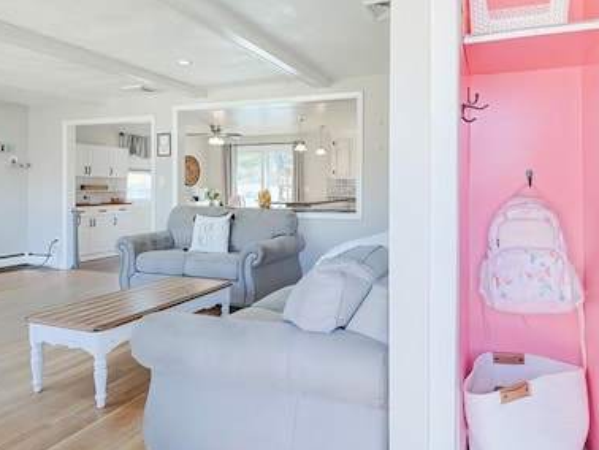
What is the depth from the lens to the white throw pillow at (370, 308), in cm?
154.0
